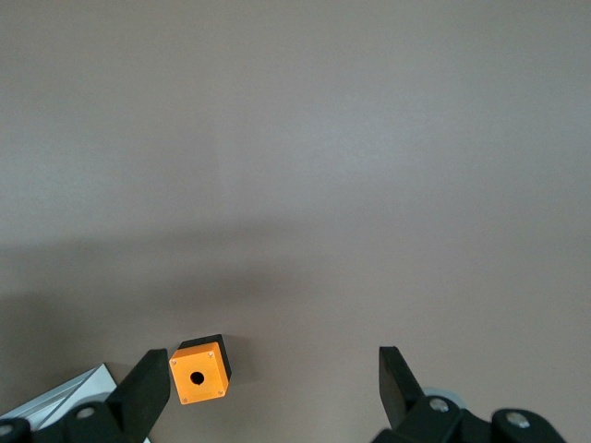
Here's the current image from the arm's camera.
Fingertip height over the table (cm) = 42.7
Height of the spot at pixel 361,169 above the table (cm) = 0.0
